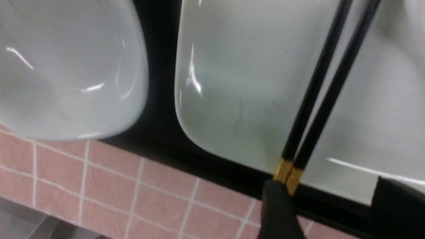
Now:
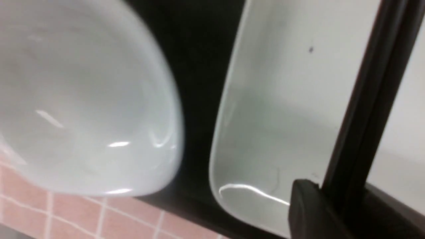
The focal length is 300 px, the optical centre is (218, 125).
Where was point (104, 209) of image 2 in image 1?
[86, 166]
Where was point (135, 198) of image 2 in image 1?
[114, 149]
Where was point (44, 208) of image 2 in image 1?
[30, 171]
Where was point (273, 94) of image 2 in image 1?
[226, 21]
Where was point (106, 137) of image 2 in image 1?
[77, 86]
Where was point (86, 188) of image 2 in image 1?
[62, 136]
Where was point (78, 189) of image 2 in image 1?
[55, 137]
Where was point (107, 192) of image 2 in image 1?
[81, 137]
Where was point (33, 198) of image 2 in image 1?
[18, 162]
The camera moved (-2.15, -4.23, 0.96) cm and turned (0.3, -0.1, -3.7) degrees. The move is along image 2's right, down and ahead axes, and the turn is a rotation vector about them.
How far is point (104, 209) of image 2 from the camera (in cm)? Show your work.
Same point in image 1: (86, 166)
Lens distortion: small
With the camera's turn undone = (86, 166) rotated by (-0.3, 0.1, 3.7) degrees = (84, 159)
Disparity in y = 159 - 209 = -50 px
Pixels from centre = 159 - 125 = 34 px
Depth = (focal length · move down - pixels from centre · move ahead) / disparity = (300 · (-4.23) - 34 · 0.96) / (-50) = (-1269 - 32.64) / (-50) = -1301.64 / (-50) = 26.0 cm
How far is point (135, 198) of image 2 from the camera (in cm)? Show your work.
Same point in image 1: (114, 149)
Lens distortion: small
With the camera's turn undone = (114, 149) rotated by (-0.3, 0.1, 3.7) degrees = (113, 144)
Disparity in y = 144 - 198 = -54 px
Pixels from centre = 144 - 125 = 19 px
Depth = (focal length · move down - pixels from centre · move ahead) / disparity = (300 · (-4.23) - 19 · 0.96) / (-54) = (-1269 - 18.24) / (-54) = -1287.24 / (-54) = 23.8 cm
